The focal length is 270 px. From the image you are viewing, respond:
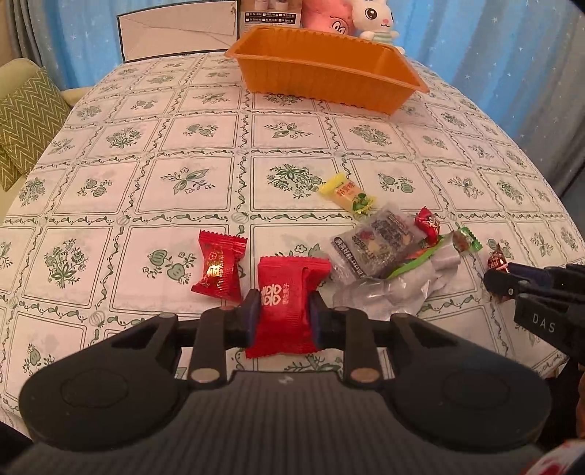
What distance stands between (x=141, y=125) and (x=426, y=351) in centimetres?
36.2

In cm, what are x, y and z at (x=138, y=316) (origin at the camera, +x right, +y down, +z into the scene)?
(-9.8, 5.7, 15.7)

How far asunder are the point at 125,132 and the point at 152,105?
71mm

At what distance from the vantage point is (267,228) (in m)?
0.211

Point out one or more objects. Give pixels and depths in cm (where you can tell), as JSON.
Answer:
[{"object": "yellow candy", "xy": [345, 191], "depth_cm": 22.6}, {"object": "red packet", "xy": [289, 292], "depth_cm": 14.4}, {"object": "crumpled silver wrapper", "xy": [395, 289], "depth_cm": 16.3}, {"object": "green-ended candy", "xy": [466, 241], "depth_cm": 20.0}, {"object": "clear pack", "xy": [376, 244]}, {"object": "green zigzag cushion", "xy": [25, 120]}]

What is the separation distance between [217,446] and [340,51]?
0.550 meters

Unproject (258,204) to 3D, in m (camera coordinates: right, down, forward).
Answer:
(-0.023, -0.022, 0.226)

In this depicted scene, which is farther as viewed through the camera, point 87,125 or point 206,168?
point 87,125

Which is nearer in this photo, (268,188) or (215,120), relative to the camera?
(268,188)

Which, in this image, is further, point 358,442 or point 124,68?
point 124,68

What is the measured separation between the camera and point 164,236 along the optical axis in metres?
0.197

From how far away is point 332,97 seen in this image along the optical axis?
34.4cm

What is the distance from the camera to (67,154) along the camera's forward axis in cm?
25.2

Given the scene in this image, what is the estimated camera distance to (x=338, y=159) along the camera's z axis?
0.892ft

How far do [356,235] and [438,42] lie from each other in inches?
36.04

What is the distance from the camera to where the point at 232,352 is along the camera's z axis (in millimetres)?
151

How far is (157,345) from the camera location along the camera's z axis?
2.73 inches

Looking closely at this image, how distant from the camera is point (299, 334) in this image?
133 millimetres
